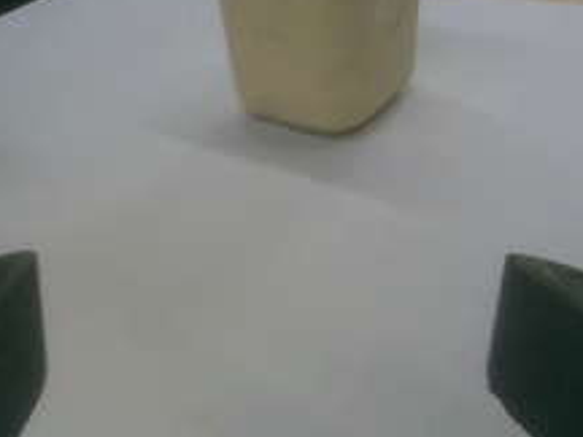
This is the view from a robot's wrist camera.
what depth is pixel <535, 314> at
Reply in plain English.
Pixel <535, 314> sits 90 mm from the camera.
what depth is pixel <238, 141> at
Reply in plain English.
Pixel <238, 141> sits 330 mm from the camera.
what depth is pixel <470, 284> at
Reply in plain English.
Pixel <470, 284> sits 234 mm from the camera.
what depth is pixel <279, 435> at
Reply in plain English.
Pixel <279, 435> sits 187 mm from the camera.
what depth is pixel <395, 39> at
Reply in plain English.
Pixel <395, 39> sits 310 mm from the camera.
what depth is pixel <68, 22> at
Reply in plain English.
Pixel <68, 22> sits 510 mm from the camera.
